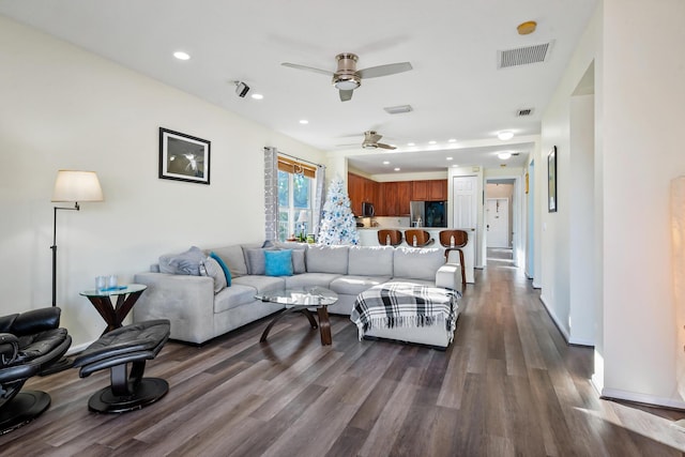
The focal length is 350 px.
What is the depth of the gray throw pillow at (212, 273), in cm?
366.0
